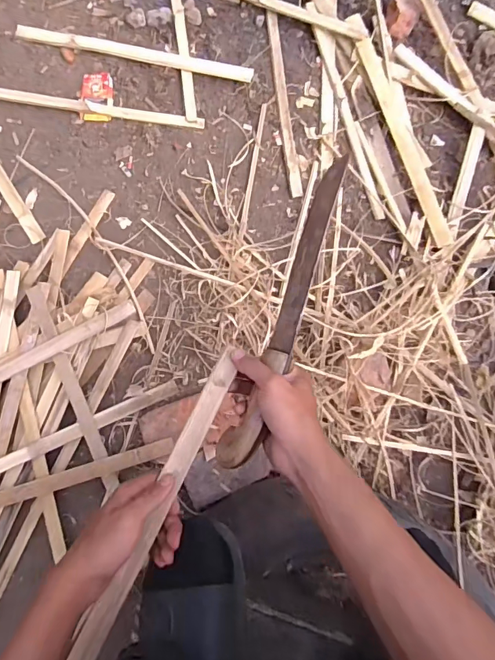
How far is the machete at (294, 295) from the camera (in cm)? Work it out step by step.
Edge pixels: (347, 158), (229, 468)
Real size ≈ 38.4 cm
Size in pixels = √((347 − 229)² + (468 − 158)²) = 332 px
Focal length ≈ 420 px
Distance = focal length × real size / size in pixels = 420 × 38.4 / 332 = 48.6 cm
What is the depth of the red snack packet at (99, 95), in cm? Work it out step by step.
Edge pixels: (96, 73), (96, 122)
Real size ≈ 10.4 cm
Size in pixels = 122 − 73 = 49 px
Distance = focal length × real size / size in pixels = 420 × 10.4 / 49 = 89.1 cm
